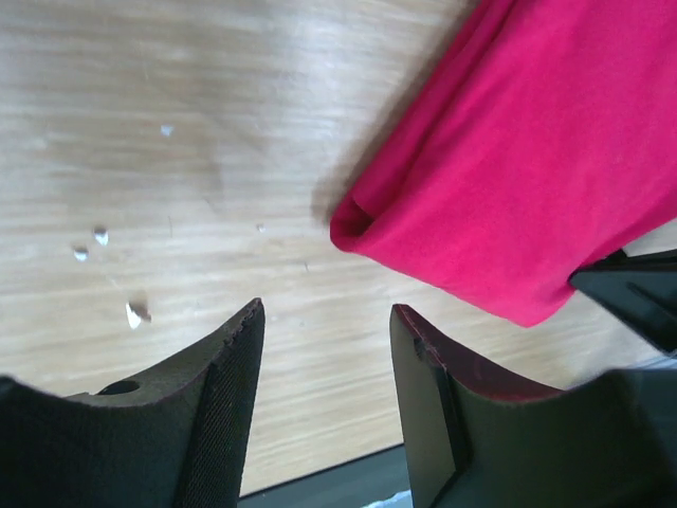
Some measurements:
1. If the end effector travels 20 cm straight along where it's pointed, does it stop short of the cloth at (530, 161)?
No.
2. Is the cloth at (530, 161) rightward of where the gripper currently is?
Yes.
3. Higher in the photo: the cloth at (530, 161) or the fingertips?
The cloth at (530, 161).
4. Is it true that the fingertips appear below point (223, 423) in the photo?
No.
